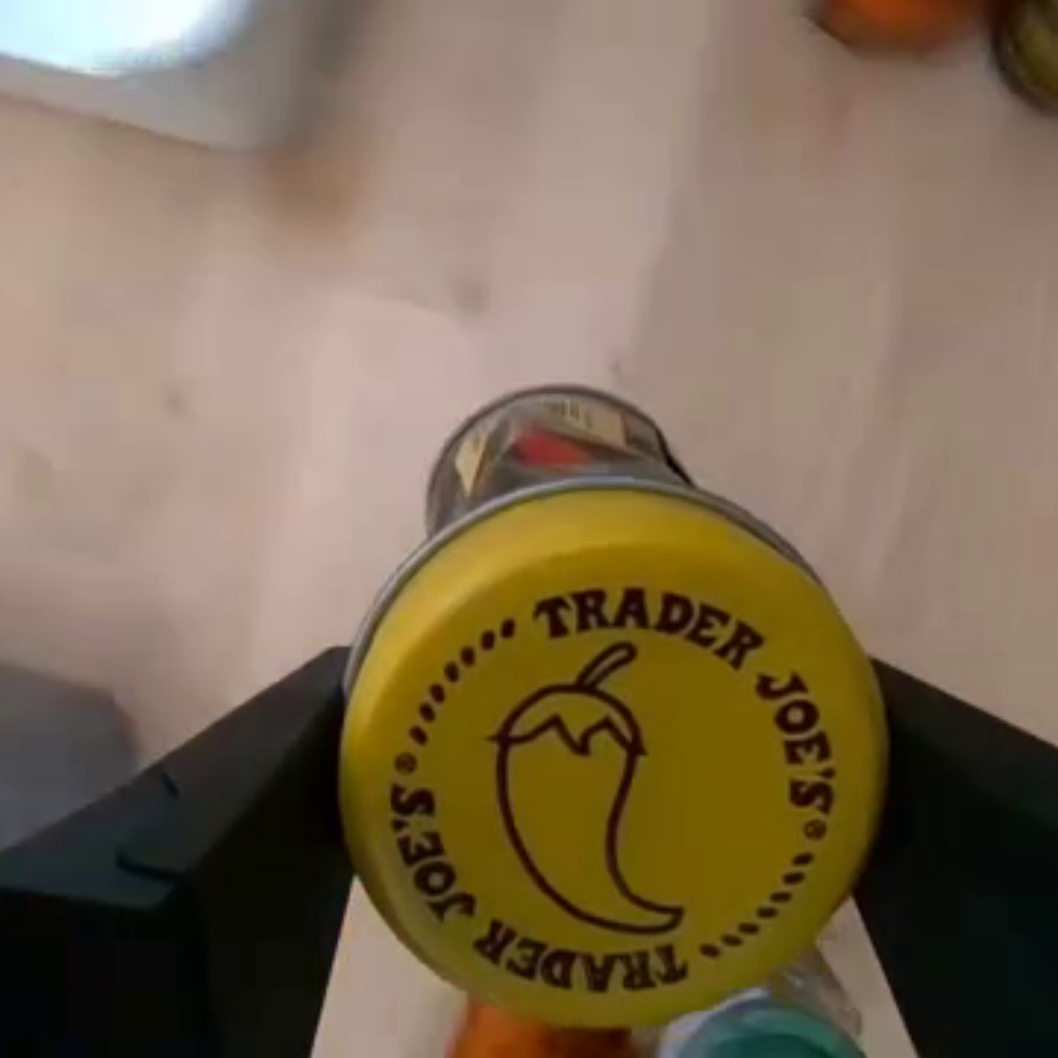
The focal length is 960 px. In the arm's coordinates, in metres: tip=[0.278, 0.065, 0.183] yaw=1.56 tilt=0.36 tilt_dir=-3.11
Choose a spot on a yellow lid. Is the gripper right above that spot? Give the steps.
Yellow lid: at (609, 747)
Spot straight below the gripper: (586, 705)
Gap right in the picture: about 0.000 m
Gap up in the picture: about 0.002 m
Picture right, in the arm's axes = (cos(yaw), sin(yaw)) = (cos(1.56), sin(1.56)) = (0.011, 1.000)
Picture up, in the arm's axes = (-sin(yaw), cos(yaw)) = (-1.000, 0.011)
Move = gap right * picture right + gap up * picture up = 0.000 * (0.011, 1.000) + 0.002 * (-1.000, 0.011) = (-0.002, 0.000) m
New position = tip + move = (0.278, 0.065) + (-0.002, 0.000) = (0.276, 0.065) m
Distance to move = sqrt((-0.002)^2 + 0.000^2) = 0.002 m
Lined up (within 0.02 m)? 0.002 < 0.02, so yes
